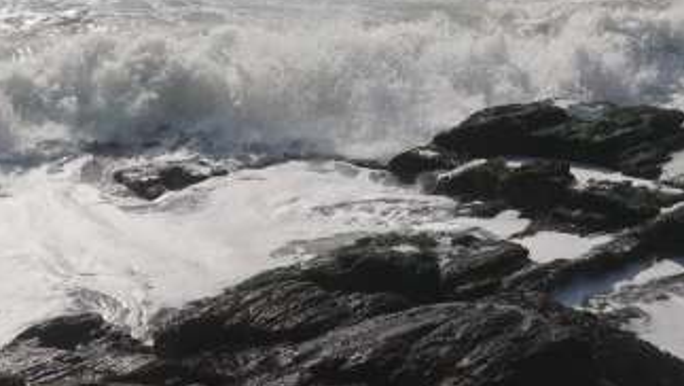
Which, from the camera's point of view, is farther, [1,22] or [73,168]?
[1,22]

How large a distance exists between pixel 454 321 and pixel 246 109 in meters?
7.34

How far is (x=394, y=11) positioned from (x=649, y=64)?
5031 millimetres

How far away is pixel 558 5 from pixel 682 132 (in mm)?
8834

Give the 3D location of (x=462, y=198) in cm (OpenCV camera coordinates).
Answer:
(117, 5, 1047)

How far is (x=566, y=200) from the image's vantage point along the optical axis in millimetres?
9903

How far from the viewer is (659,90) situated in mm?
15262

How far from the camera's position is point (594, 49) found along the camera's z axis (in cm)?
1562

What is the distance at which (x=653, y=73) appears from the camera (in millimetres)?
15661

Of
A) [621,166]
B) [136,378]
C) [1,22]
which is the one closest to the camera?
[136,378]

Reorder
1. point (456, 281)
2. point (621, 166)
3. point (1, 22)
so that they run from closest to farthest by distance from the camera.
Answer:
point (456, 281)
point (621, 166)
point (1, 22)

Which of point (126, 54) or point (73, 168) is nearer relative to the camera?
point (73, 168)

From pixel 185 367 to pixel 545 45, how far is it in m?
10.2

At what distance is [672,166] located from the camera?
10.7 m

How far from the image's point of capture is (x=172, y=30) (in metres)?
16.6

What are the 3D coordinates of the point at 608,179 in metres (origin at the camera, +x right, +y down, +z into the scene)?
(2.56, -0.14, 10.46)

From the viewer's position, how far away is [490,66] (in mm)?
14875

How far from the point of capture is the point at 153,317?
840 centimetres

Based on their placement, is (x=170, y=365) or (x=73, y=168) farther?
(x=73, y=168)

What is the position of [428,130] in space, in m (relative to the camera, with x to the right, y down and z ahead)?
(1.05, -0.77, 13.11)

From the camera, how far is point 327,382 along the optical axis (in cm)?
644

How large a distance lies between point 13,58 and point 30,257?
21.9 ft

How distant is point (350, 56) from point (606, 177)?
193 inches
